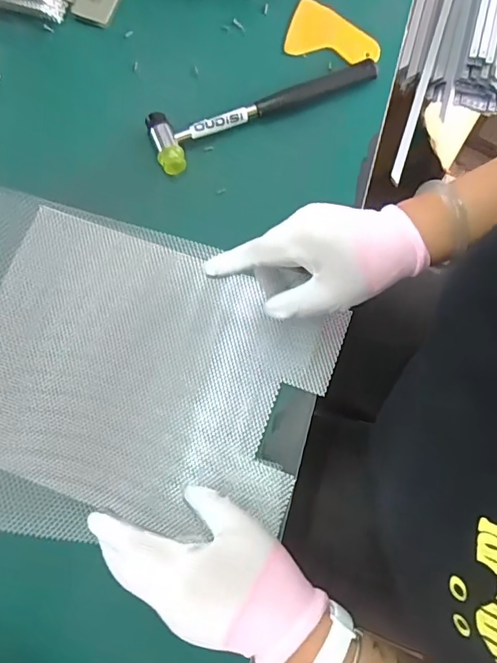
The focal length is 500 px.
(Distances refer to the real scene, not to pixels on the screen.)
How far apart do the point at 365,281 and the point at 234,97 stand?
1.004 ft

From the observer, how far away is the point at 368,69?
1.722 feet

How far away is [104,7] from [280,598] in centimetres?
60.4

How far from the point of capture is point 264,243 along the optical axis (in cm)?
37.6

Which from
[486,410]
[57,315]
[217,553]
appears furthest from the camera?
[57,315]

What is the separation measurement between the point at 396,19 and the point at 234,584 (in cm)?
58.8

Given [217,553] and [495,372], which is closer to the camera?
[495,372]

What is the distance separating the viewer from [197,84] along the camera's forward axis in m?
0.56

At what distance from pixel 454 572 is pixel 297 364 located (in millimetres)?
245

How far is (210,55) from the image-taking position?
554 mm

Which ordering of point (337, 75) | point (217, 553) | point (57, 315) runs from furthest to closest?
point (337, 75) → point (57, 315) → point (217, 553)

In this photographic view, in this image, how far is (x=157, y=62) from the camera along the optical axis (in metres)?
0.55

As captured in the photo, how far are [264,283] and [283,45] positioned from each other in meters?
0.30

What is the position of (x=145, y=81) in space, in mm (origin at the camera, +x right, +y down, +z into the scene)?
(-113, -273, 558)

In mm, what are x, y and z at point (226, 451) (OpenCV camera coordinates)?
(-19, 109, 454)

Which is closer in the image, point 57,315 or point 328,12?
point 57,315

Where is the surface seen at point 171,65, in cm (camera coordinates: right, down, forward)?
(-8.3, -28.9, 55.3)

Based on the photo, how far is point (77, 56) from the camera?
561 mm

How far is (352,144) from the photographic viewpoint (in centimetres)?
55.5

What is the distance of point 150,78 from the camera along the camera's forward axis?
0.56 m

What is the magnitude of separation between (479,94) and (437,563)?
682mm

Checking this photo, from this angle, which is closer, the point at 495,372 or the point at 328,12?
the point at 495,372

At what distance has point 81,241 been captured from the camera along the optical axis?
0.43 m
